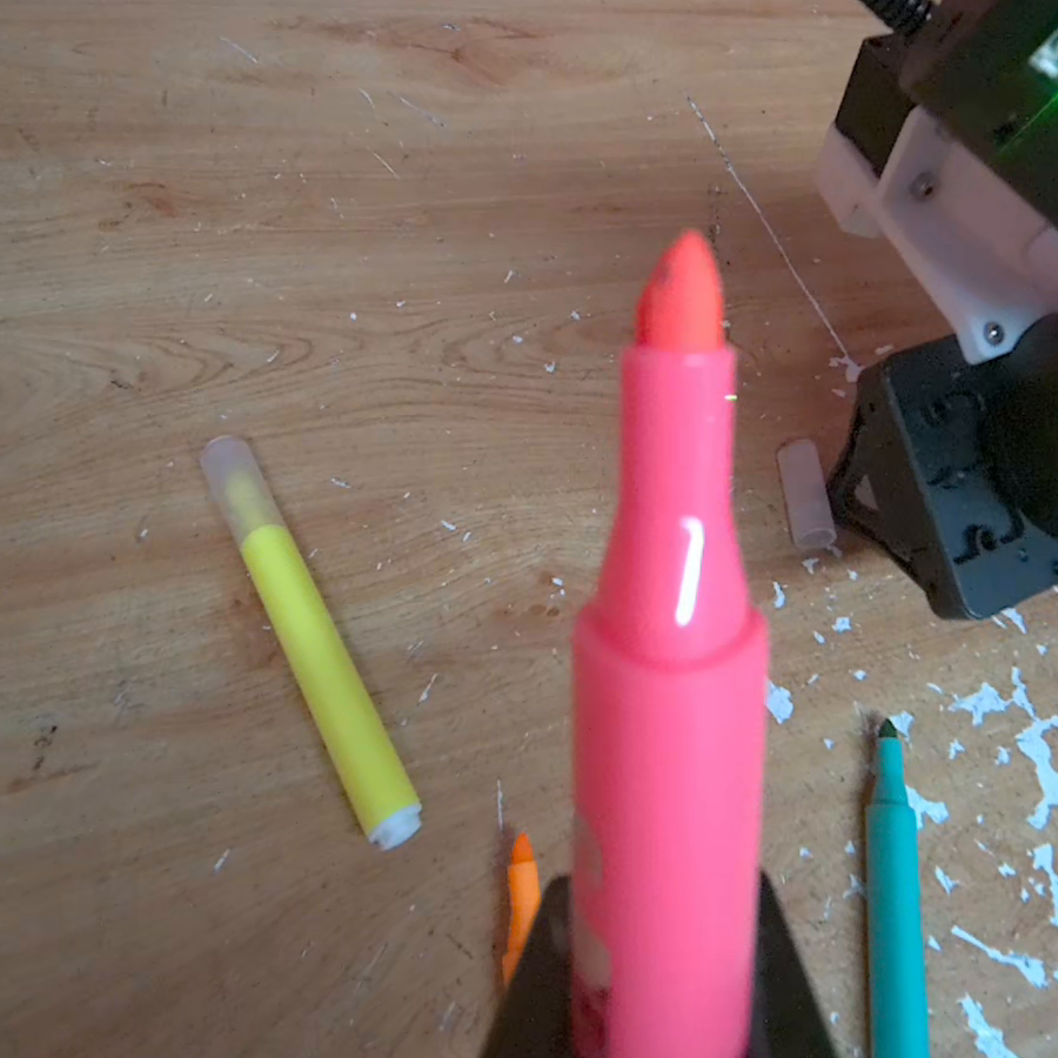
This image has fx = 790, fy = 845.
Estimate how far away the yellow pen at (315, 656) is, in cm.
24.3
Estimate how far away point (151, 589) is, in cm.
24.7
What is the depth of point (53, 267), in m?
0.299
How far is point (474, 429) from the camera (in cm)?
29.5
